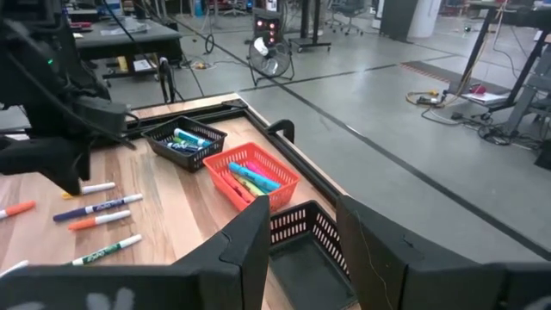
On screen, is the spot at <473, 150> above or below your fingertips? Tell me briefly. The spot at <473, 150> appears above the fingertips in the image.
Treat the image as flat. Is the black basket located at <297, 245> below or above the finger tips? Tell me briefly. The black basket located at <297, 245> appears below the finger tips in the image.
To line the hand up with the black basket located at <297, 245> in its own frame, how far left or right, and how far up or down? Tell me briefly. Shift 0.8 inches right and 8.7 inches down.
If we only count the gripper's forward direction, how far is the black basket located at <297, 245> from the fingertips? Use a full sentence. The gripper's remaining advance to be level with the black basket located at <297, 245> is 9.9 inches.
